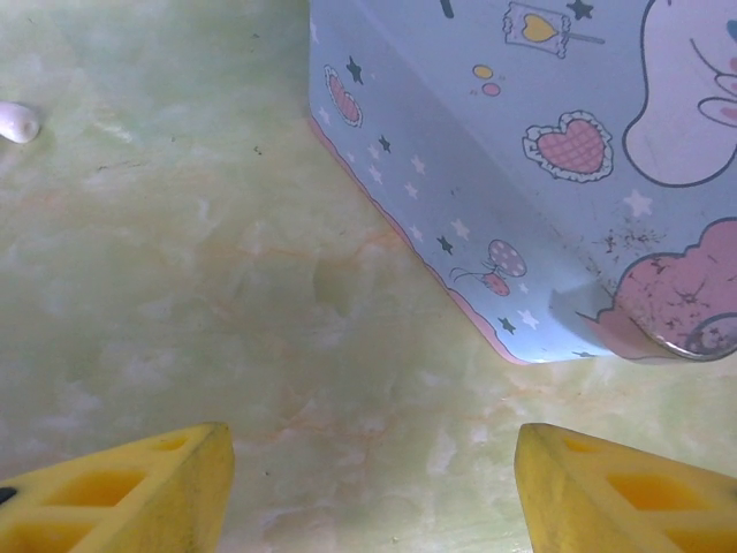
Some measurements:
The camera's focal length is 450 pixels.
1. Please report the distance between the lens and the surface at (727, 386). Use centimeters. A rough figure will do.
Close to 16 centimeters.
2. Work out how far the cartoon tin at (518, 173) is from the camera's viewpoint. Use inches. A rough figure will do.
It's 3 inches away.
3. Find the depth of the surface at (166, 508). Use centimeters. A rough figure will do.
Estimated at 6 centimeters.
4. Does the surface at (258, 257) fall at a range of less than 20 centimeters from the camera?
Yes.
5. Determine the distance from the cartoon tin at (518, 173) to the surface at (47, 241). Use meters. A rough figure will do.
They're about 0.14 meters apart.
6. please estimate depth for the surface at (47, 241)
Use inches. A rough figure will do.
Depth: 6 inches.
